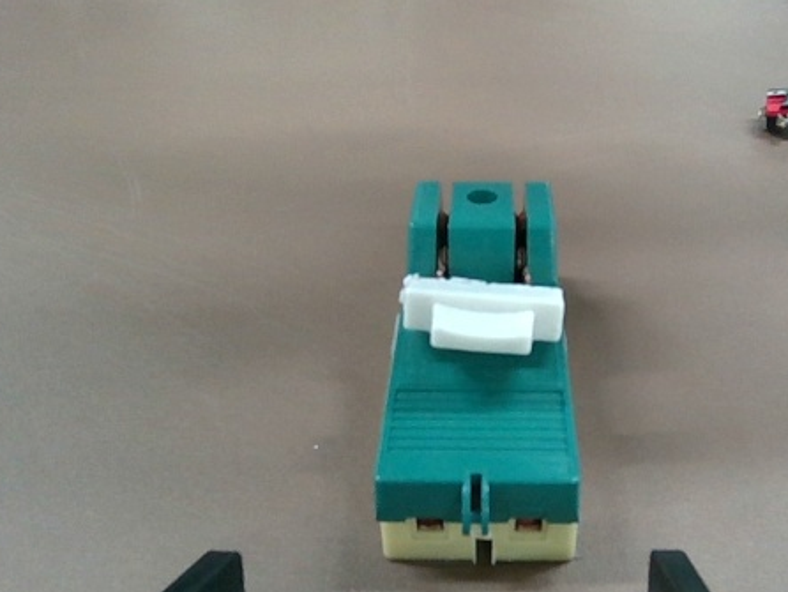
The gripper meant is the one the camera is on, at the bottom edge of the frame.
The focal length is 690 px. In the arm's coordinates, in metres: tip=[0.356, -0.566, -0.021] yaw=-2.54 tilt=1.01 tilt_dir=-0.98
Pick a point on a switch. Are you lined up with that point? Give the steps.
Switch: at (481, 410)
Where the gripper would land if it went straight down: (444, 588)
Gap right in the picture ≈ 0.009 m
Gap up in the picture ≈ 0.020 m
Picture right, in the arm's axes = (cos(yaw), sin(yaw)) = (cos(-2.54), sin(-2.54)) = (-0.824, -0.566)
Picture up, in the arm's axes = (-sin(yaw), cos(yaw)) = (0.566, -0.824)
Move = gap right × picture right + gap up × picture up = 0.009 × (-0.824, -0.566) + 0.020 × (0.566, -0.824) = (0.004, -0.022) m
New position = tip + move = (0.356, -0.566) + (0.004, -0.022) = (0.360, -0.588) m
Distance to move = √(0.004² + (-0.022)²) = 0.022 m
Lined up (within 0.02 m)? 0.022 ≥ 0.02, so no
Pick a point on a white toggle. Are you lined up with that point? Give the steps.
White toggle: at (483, 313)
Where the gripper would land if it went straight down: (444, 588)
Gap right in the picture ≈ 0.011 m
Gap up in the picture ≈ 0.044 m
Picture right, in the arm's axes = (cos(yaw), sin(yaw)) = (cos(-2.54), sin(-2.54)) = (-0.824, -0.566)
Picture up, in the arm's axes = (-sin(yaw), cos(yaw)) = (0.566, -0.824)
Move = gap right × picture right + gap up × picture up = 0.011 × (-0.824, -0.566) + 0.044 × (0.566, -0.824) = (0.016, -0.042) m
New position = tip + move = (0.356, -0.566) + (0.016, -0.042) = (0.372, -0.608) m
Distance to move = √(0.016² + (-0.042)²) = 0.045 m
Lined up (within 0.02 m)? 0.045 ≥ 0.02, so no
